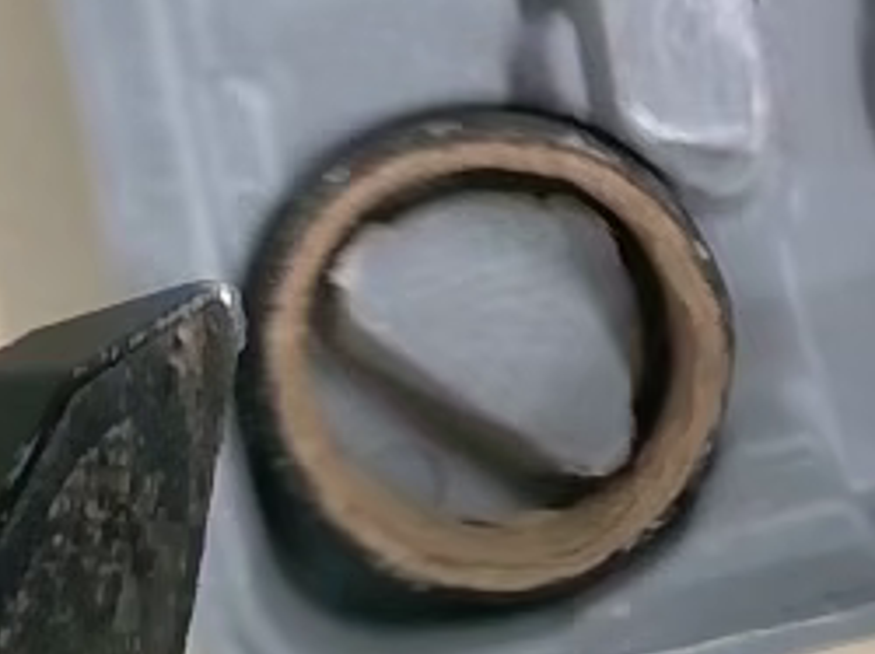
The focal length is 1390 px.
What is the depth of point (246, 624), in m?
0.114
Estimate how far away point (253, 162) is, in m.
0.117
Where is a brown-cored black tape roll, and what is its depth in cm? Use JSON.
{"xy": [376, 554], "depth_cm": 11.5}
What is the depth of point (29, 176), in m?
0.122
